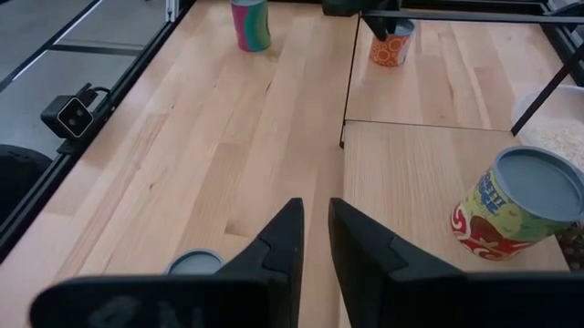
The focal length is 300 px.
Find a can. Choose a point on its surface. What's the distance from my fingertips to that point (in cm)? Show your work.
Where the fingertips would meet: at (319, 213), depth ≈ 10.9 cm
Can: at (522, 204), depth ≈ 20.4 cm
Forward = object depth - fingertip depth = 20.4 - 10.9 = 9.5 cm
Right of the fingertips ≈ 15.1 cm
Down from the fingertips ≈ 1.1 cm
Total distance = √(forward² + right² + down²) = √(9.5² + 15.1² + 1.1²) = 17.9 cm
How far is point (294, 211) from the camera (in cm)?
9.0
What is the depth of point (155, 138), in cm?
41.4
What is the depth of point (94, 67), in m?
1.87
